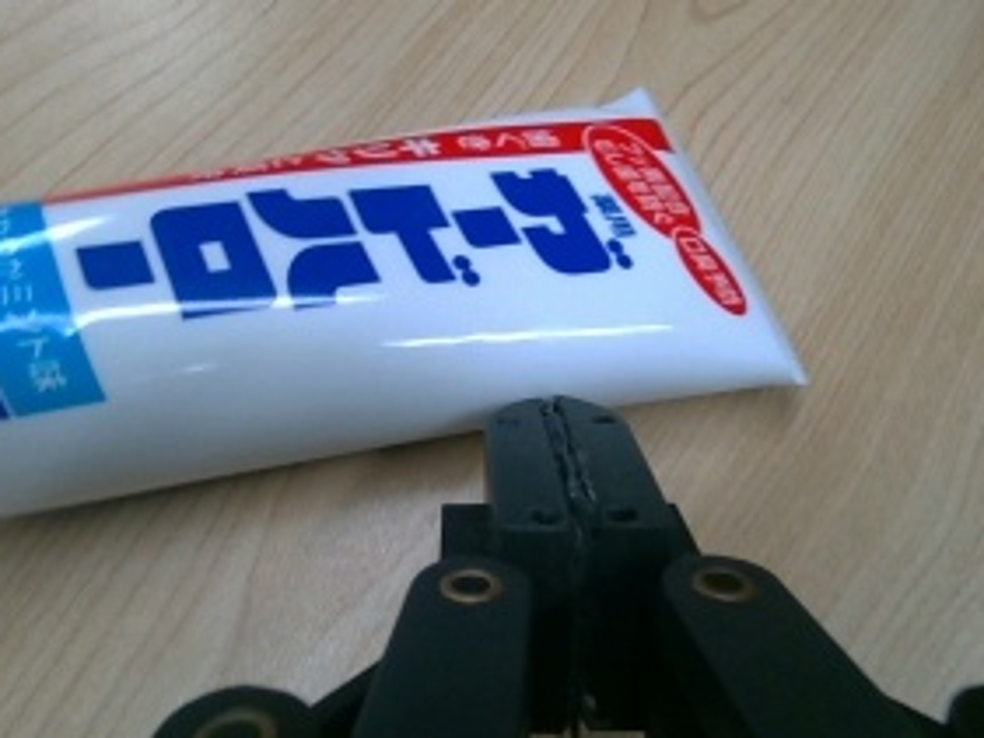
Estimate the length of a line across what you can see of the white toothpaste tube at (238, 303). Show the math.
Physical span ≈ 4.2 cm
Edge pixels: (216, 172), (265, 462)
Apparent span = √((265 - 216)² + (462 - 172)²) = 294 px
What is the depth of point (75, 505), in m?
0.116
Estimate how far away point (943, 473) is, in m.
0.118
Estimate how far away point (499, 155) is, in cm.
10.3
